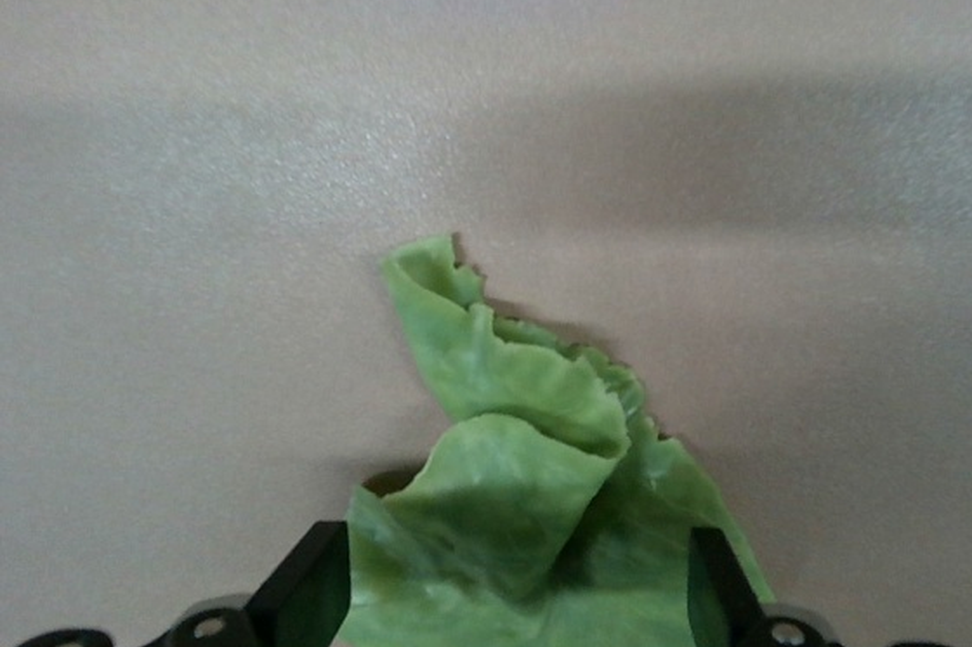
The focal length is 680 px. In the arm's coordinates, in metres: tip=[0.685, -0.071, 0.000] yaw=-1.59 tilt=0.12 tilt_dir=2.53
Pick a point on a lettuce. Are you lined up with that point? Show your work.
Lettuce: at (521, 496)
Where the gripper would land: (518, 566)
Error right in the picture ~ 0.003 m
Error up in the picture ~ 0.023 m
Picture right, in the arm's axes = (cos(yaw), sin(yaw)) = (cos(-1.59), sin(-1.59)) = (-0.019, -1.000)
Picture up, in the arm's axes = (-sin(yaw), cos(yaw)) = (1.000, -0.019)
Move = error right * picture right + error up * picture up = 0.003 * (-0.019, -1.000) + 0.023 * (1.000, -0.019) = (0.023, -0.003) m
Target = tip + move = (0.685, -0.071) + (0.023, -0.003) = (0.708, -0.074) m
Length of the move = sqrt(0.023**2 + (-0.003)**2) = 0.023 m
Lined up (within 0.02 m)? 0.023 >= 0.02, so no
